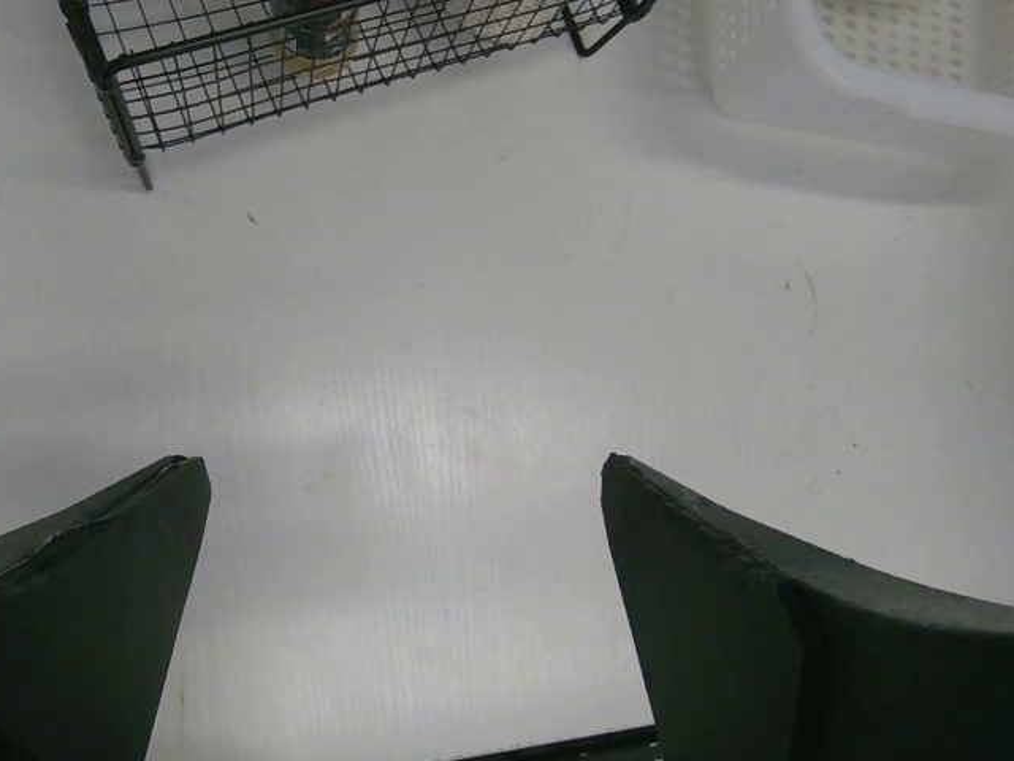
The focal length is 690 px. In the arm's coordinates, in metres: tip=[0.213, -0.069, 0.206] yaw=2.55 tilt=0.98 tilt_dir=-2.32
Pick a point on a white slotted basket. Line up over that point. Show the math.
White slotted basket: pixel (891, 78)
Spot straight below the gripper: (319, 457)
Gap right in the image ≈ 0.232 m
Gap up in the image ≈ 0.163 m
Image right, in the arm's axes = (cos(yaw), sin(yaw)) = (cos(2.55), sin(2.55)) = (-0.830, 0.558)
Image up, in the arm's axes = (-sin(yaw), cos(yaw)) = (-0.558, -0.830)
Move = gap right × image right + gap up × image up = 0.232 × (-0.830, 0.558) + 0.163 × (-0.558, -0.830) = (-0.284, -0.006) m
Goal = tip + move = (0.213, -0.069) + (-0.284, -0.006) = (-0.071, -0.075) m
Distance to move = √((-0.284)² + (-0.006)²) = 0.284 m
Lined up before moving (within 0.02 m)? 0.284 ≥ 0.02, so no
